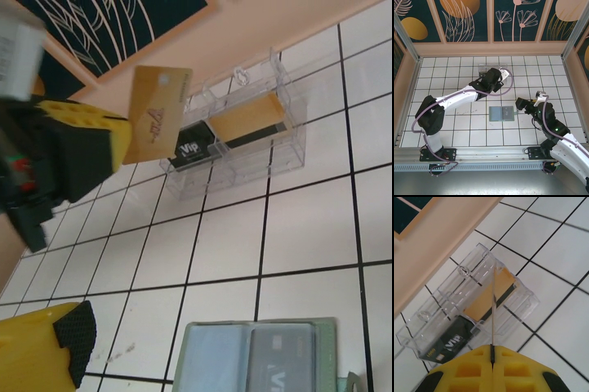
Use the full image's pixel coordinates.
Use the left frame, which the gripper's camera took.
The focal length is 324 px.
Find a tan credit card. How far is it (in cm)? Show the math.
Location: (157, 114)
Edges: (152, 160), (163, 67)
Size in the image = √((163 - 152)² + (160 - 67)²) = 94 px
Real size ≈ 7.5 cm
Distance from the camera = focal length · real size / size in the image = 324 · 7.5 / 94 = 25.9 cm
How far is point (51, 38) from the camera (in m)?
0.626
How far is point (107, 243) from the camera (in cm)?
51.9
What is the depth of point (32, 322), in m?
0.076
